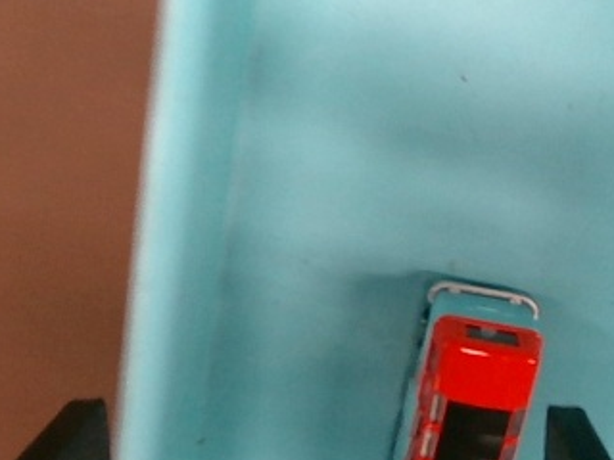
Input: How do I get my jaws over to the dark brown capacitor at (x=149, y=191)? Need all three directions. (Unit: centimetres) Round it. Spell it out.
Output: can't see any dark brown capacitor
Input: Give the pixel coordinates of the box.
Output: (x=210, y=171)
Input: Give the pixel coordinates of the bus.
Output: (x=469, y=437)
